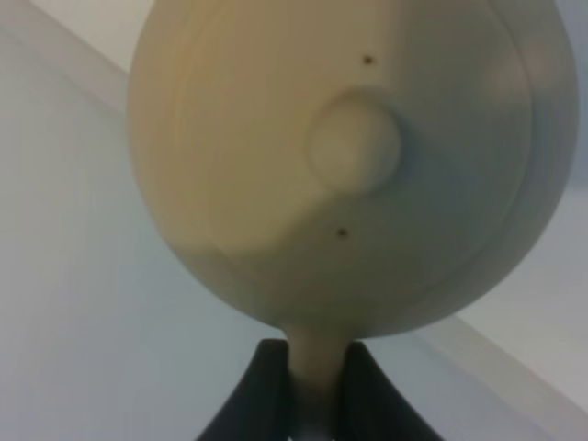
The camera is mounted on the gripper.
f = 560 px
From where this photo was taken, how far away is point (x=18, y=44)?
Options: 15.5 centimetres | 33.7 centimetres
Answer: 33.7 centimetres
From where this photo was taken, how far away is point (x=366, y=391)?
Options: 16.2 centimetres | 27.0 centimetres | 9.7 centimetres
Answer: 9.7 centimetres
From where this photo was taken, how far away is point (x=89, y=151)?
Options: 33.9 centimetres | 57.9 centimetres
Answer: 33.9 centimetres
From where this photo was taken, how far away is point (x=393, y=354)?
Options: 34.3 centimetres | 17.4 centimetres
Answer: 34.3 centimetres
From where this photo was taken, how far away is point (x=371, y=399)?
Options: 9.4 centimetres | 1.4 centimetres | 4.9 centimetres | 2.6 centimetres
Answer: 9.4 centimetres
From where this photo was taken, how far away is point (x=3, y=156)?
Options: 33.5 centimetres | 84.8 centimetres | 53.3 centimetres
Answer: 33.5 centimetres
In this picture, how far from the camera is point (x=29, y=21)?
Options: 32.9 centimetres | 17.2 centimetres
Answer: 32.9 centimetres
